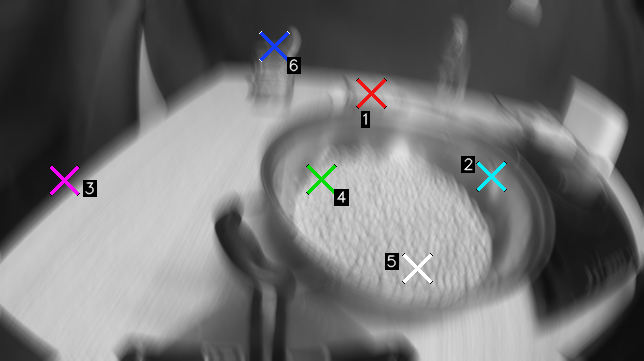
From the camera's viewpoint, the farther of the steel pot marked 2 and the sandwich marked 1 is the sandwich.
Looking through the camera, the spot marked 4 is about 28.9 cm away.
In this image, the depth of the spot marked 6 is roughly 71.3 cm.
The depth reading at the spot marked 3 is 47.2 cm.
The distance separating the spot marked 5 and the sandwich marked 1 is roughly 37.2 cm.
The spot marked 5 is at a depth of 21.3 cm.
